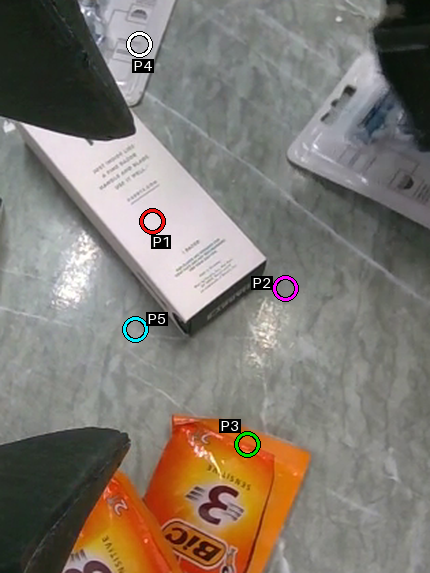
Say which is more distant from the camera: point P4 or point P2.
point P4
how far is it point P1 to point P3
0.127m
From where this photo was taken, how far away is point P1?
0.290m
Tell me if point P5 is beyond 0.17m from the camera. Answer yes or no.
yes
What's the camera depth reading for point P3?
0.273m
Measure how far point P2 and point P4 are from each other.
0.198m
